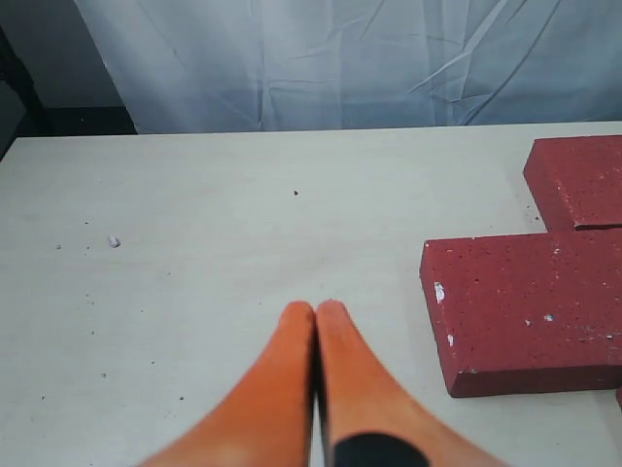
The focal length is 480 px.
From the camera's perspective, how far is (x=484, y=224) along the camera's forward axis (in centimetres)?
49.5

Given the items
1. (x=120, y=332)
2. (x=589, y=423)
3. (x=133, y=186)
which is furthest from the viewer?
(x=133, y=186)

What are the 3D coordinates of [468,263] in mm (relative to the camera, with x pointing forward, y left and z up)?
(403, -134, -43)

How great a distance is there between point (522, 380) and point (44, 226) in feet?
1.609

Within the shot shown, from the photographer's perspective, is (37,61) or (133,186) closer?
(133,186)

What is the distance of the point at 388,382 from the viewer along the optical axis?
0.262 ft

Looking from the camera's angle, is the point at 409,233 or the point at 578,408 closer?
the point at 578,408

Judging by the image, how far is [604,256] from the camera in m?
0.400

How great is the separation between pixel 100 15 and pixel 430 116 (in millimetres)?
439

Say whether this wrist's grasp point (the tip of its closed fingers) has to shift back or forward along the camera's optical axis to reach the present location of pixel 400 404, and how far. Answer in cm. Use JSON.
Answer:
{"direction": "back", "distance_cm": 4.7}

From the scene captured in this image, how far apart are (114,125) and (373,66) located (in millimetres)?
383

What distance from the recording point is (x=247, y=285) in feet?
1.511

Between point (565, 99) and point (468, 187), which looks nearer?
point (468, 187)

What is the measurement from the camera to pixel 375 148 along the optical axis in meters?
0.585

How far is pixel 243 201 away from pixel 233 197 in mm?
14

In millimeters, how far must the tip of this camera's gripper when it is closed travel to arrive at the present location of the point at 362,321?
319

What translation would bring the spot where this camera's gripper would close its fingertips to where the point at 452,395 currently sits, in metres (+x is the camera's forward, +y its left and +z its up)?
(0.256, -0.110, -0.111)

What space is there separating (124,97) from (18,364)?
0.391m

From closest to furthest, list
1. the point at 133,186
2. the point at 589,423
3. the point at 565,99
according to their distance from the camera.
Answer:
the point at 589,423 → the point at 133,186 → the point at 565,99

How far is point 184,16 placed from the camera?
1.908 ft

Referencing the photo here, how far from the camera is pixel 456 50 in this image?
592 millimetres

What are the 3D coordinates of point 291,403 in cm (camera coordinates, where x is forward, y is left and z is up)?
(7.4, 0.3, -2.9)

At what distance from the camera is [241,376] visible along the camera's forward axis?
401 millimetres

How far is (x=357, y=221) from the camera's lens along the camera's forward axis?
50.7cm

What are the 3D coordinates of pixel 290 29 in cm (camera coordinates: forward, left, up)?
(58.1, 2.4, 22.0)

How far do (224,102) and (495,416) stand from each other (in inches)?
19.63

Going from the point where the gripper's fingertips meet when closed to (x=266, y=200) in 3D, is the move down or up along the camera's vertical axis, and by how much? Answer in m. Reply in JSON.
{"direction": "up", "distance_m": 0.044}
